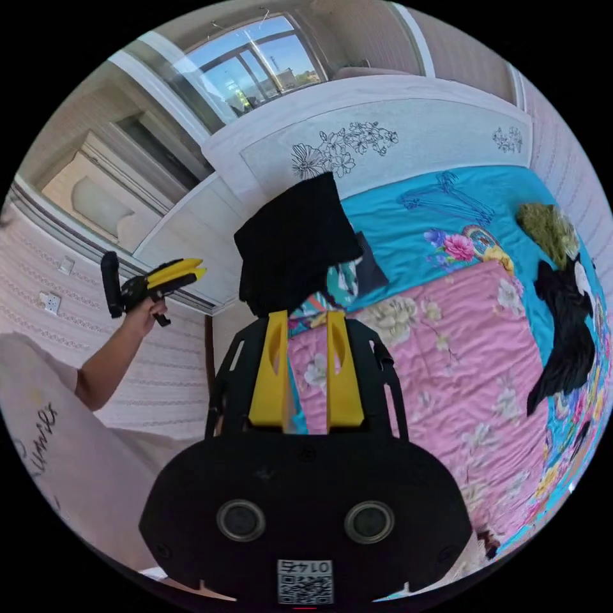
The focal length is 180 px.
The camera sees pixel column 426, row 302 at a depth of 544 millimetres.
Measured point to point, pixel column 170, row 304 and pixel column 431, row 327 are 1834 millimetres apart.
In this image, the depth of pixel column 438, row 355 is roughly 470 millimetres.
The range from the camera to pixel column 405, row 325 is 549 millimetres.
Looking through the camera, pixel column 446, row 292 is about 522 millimetres away.
